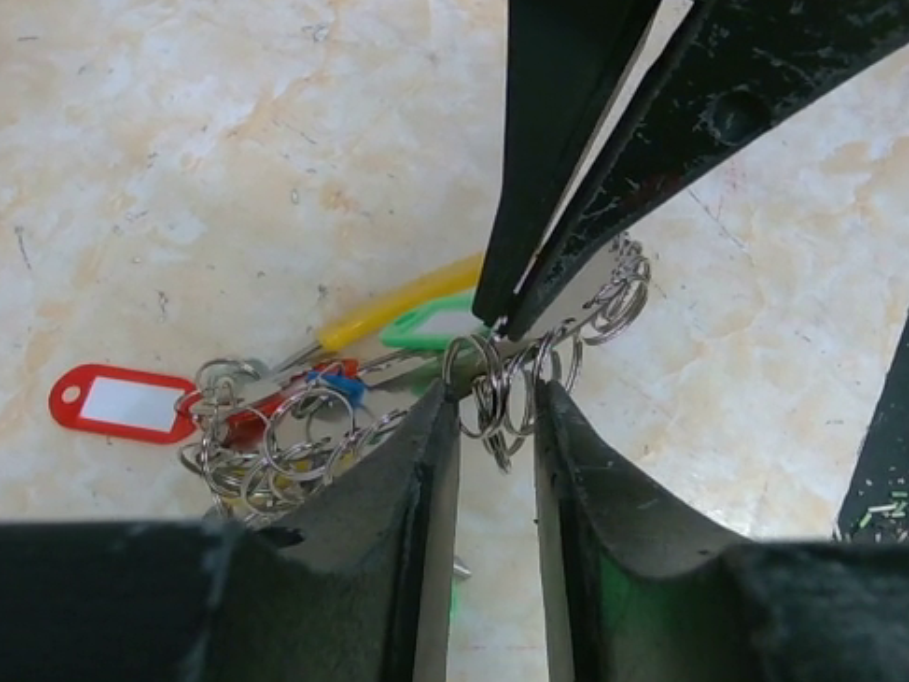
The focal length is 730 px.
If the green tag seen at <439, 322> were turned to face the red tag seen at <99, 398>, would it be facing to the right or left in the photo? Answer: left
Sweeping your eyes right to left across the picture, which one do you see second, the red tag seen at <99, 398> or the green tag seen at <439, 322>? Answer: the red tag
